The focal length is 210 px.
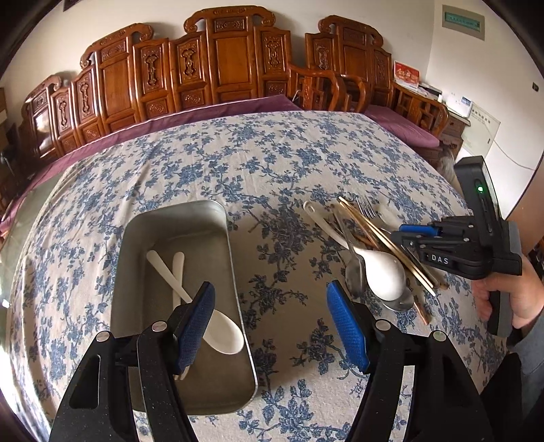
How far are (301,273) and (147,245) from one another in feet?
0.632

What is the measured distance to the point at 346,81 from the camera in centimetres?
70.6

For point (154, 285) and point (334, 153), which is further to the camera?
point (334, 153)

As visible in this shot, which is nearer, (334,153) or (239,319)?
(239,319)

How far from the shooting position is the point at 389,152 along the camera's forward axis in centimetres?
43.8

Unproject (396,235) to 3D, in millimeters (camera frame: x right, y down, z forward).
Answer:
(164, 5, 241)

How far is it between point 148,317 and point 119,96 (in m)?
1.296

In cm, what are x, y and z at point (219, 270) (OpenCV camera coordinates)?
(-5.9, 4.4, 22.7)

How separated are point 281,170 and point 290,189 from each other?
0.179 ft

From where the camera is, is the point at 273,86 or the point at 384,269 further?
the point at 273,86

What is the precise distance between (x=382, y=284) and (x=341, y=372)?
10.0cm

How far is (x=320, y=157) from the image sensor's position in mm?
391

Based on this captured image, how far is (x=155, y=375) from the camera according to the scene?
0.046 meters

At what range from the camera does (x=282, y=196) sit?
1.013ft

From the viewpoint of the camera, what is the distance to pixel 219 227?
0.253 metres

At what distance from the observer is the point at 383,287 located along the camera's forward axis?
19.3 cm

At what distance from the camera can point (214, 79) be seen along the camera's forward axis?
904 millimetres

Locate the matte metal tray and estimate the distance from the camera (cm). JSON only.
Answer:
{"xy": [177, 221], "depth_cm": 23.3}
